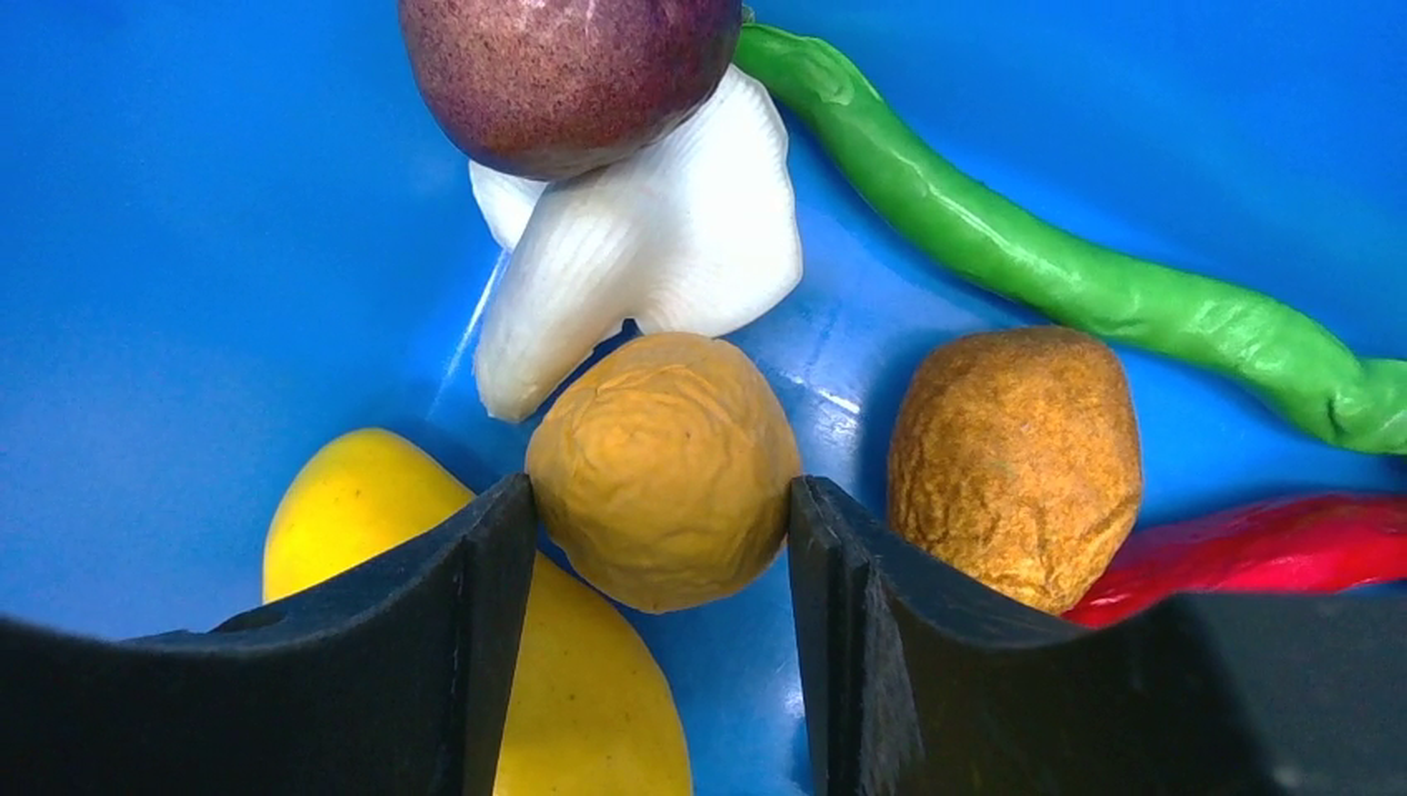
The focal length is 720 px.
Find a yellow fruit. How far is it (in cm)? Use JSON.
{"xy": [365, 514], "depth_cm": 14.7}
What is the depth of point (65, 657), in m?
0.039
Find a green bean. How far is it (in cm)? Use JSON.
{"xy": [1062, 274], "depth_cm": 16.3}
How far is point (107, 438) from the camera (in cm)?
11.4
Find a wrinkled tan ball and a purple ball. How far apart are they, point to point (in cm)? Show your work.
Wrinkled tan ball: pixel (664, 465), depth ≈ 12.8 cm
Purple ball: pixel (564, 75), depth ≈ 11.1 cm
Difference in the image plane ≈ 6.3 cm
Depth difference = 12.8 - 11.1 = 1.7 cm
Total distance = √(difference in the image plane² + depth difference²) = √(6.3² + 1.7²) = 6.5 cm
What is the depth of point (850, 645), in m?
0.094
